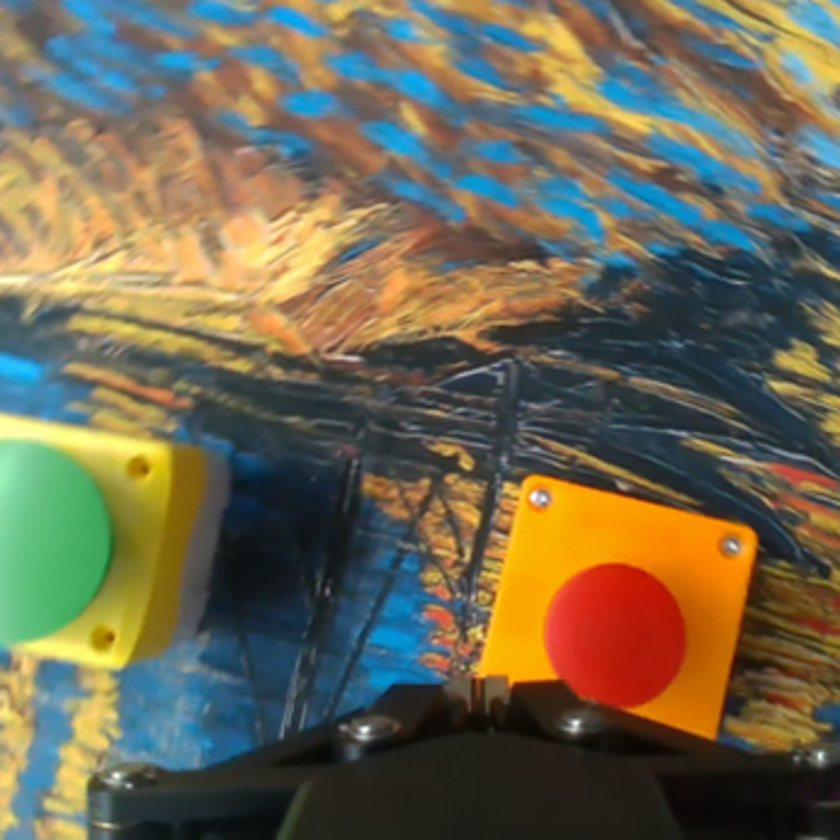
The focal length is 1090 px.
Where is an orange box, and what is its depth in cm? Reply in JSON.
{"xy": [591, 535], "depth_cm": 32.7}
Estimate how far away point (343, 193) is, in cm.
40.8
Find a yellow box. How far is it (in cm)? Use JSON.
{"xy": [163, 484], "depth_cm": 33.6}
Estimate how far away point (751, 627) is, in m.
0.38
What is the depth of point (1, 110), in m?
0.42
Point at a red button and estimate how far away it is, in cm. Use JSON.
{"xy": [613, 622], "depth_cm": 30.3}
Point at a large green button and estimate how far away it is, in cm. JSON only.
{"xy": [8, 545], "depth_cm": 31.1}
